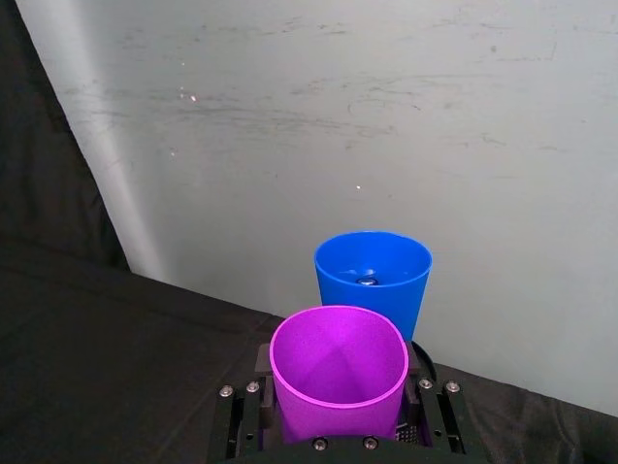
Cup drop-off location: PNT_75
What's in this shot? A purple cup in front of a blue cup at the gripper, with a scuffed grey surface and black fabric behind them.
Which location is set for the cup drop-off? The cup drop-off location is PNT_75.
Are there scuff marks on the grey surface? Yes, dark scuffs.
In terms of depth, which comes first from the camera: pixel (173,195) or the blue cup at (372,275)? Between pixel (173,195) and the blue cup at (372,275), the one that comes first in depth is the blue cup at (372,275).
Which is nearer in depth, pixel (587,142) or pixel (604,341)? Comparing pixel (587,142) with pixel (604,341), the nearer to the camera is pixel (587,142).
